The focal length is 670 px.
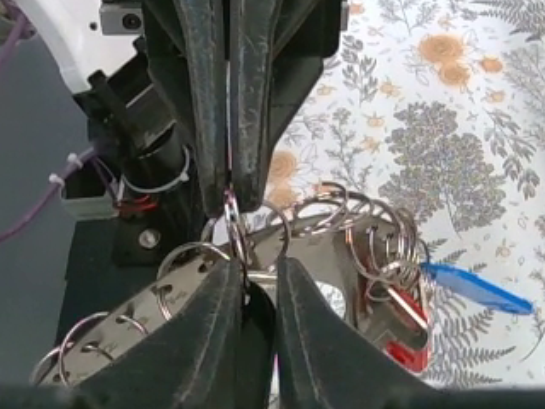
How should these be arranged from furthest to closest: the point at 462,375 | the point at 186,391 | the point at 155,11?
the point at 462,375 > the point at 155,11 > the point at 186,391

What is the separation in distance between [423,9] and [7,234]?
1.625 feet

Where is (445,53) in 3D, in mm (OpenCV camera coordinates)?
(178, -155, 686)

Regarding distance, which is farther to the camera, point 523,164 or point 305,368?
point 523,164

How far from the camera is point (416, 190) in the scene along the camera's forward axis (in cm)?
58.8

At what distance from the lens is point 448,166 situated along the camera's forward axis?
1.960ft

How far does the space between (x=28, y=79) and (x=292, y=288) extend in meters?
0.74

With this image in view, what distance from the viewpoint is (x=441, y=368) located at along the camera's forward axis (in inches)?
19.20

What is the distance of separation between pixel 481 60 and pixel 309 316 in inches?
24.48

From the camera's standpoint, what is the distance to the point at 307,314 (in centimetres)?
10.9

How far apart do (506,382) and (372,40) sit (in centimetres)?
39.2

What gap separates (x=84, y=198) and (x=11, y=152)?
0.14m

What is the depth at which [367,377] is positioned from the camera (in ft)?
0.27

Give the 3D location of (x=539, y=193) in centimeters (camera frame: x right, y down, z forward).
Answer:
(22.4, -0.9, 56.4)

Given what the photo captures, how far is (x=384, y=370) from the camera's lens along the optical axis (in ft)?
0.28

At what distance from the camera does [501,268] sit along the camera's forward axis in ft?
1.73

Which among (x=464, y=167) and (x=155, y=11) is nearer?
(x=155, y=11)

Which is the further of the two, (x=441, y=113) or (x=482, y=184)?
(x=441, y=113)

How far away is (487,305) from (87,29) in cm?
36.8

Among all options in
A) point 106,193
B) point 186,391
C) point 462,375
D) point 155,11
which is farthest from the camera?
point 106,193

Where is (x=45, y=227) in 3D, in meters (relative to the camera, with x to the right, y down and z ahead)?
(-0.216, 0.022, 0.634)

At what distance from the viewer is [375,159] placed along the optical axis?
24.22 inches

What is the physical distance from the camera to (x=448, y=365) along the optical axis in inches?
19.24
